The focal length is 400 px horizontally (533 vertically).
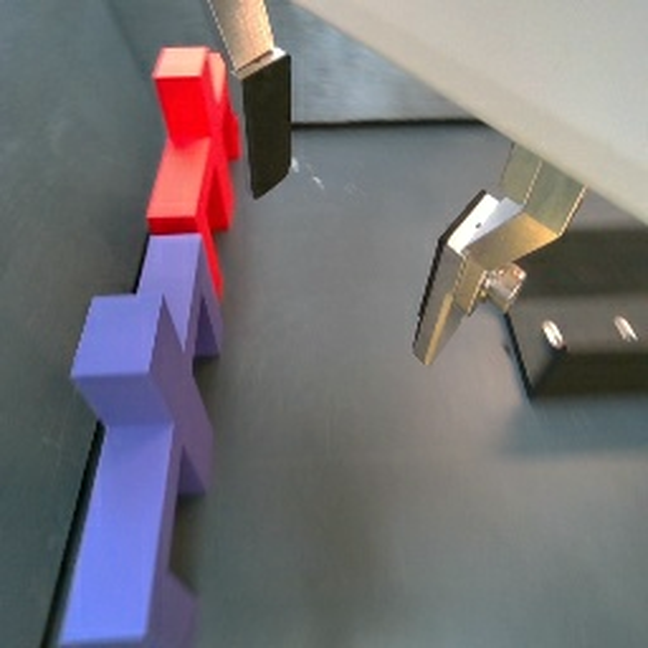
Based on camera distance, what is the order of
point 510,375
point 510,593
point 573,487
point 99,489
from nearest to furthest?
point 99,489
point 510,593
point 573,487
point 510,375

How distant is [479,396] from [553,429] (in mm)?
46

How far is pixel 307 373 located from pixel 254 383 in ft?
0.117

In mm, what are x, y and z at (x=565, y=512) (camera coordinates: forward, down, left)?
(223, 79, -142)

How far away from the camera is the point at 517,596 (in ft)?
0.671

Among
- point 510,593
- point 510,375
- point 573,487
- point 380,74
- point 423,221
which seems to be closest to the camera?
point 510,593

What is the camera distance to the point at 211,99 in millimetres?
277

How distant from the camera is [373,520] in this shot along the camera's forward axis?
0.223 metres

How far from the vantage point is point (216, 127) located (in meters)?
0.289

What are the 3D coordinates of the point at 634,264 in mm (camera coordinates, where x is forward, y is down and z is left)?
(279, -33, -226)

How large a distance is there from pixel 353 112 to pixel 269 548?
0.308 m

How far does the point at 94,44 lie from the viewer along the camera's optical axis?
1.130 ft

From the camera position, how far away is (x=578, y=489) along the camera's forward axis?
0.751 ft

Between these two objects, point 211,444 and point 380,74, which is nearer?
point 211,444

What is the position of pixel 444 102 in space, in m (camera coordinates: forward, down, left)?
(0.387, -0.165, -0.126)

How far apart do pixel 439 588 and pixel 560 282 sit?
18.4 cm

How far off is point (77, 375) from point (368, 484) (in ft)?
0.515

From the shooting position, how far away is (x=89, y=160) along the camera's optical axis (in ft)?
0.984

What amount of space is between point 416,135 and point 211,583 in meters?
0.338

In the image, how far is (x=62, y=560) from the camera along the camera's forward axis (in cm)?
21.1

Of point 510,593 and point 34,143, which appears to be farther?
point 34,143

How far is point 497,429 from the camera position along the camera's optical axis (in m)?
0.247

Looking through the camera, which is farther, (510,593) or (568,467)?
(568,467)
